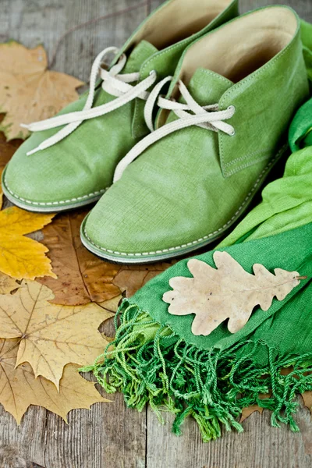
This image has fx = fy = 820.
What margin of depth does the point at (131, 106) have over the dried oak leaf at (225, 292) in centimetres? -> Estimated 10.8 centimeters.
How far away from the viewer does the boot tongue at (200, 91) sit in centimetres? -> About 69.9 centimeters from the camera.
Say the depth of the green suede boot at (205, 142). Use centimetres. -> Around 70.1 centimeters.
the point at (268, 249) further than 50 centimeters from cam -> Yes.
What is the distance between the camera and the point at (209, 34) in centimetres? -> That's 70.9 centimeters.
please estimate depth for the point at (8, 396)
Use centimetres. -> Roughly 62.0 centimeters.
